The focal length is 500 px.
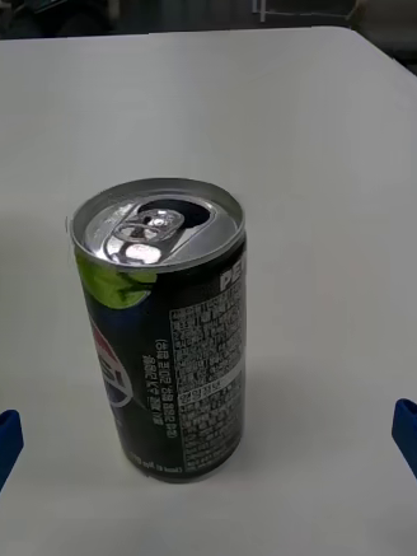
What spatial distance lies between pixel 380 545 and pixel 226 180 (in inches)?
11.13

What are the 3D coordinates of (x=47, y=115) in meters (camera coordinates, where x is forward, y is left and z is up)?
(0.518, 0.168, 0.170)

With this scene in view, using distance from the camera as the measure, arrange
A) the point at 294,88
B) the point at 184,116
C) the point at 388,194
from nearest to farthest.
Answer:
the point at 388,194, the point at 184,116, the point at 294,88

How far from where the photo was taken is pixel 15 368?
24.4 cm

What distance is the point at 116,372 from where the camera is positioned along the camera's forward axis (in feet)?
0.539

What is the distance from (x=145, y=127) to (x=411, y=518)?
0.404 meters

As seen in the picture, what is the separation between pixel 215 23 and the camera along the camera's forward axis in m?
3.882

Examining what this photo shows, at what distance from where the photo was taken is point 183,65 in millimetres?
643

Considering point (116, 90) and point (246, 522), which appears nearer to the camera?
point (246, 522)

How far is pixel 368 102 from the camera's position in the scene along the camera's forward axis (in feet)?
1.704

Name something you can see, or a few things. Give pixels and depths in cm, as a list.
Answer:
- can (165, 339): 14.9 cm

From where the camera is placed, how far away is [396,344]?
24.8cm

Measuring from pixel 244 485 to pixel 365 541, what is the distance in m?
0.047

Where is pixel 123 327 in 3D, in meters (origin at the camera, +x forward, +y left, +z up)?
(0.148, 0.025, -0.015)

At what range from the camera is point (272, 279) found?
0.960 feet

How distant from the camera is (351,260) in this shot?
305mm

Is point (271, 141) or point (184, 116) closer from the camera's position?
point (271, 141)

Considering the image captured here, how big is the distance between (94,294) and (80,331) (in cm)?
12.5
